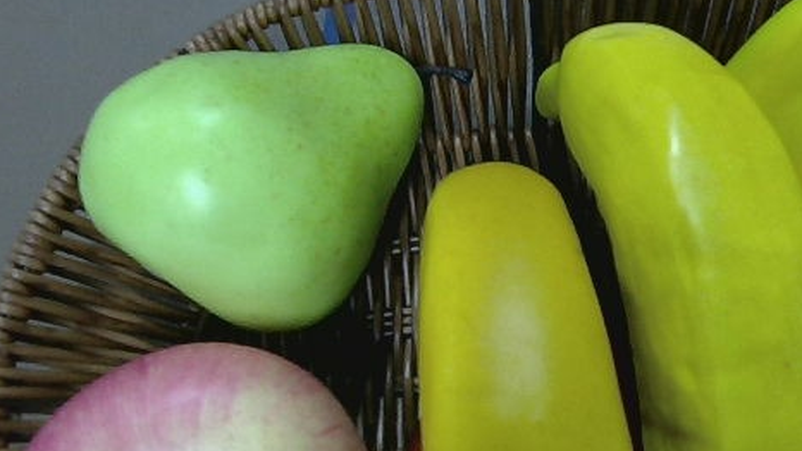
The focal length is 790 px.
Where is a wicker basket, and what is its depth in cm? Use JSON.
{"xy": [76, 308], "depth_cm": 22.3}
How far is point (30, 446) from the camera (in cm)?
16.9
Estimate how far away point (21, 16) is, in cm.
27.9
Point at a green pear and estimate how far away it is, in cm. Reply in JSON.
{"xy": [241, 171], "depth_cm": 17.7}
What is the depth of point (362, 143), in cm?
20.0
